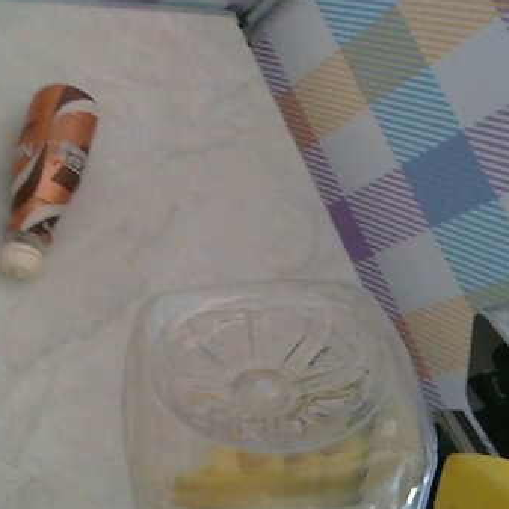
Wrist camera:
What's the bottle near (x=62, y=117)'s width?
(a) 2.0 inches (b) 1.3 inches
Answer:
a
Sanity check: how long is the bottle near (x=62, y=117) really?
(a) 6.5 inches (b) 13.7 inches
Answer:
a
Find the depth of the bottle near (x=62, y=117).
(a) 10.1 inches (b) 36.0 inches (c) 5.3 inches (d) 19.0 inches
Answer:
d
